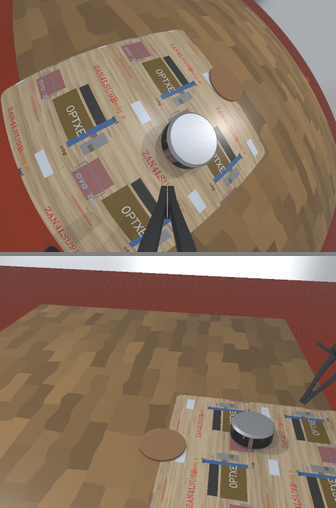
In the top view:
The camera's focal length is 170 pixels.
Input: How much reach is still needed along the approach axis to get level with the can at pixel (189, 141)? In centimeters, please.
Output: ~8.1 cm
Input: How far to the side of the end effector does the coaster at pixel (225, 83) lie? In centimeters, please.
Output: 12.9 cm right
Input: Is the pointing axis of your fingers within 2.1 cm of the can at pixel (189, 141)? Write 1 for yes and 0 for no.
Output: 0
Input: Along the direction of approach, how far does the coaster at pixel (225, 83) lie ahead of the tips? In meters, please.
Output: ~0.216 m
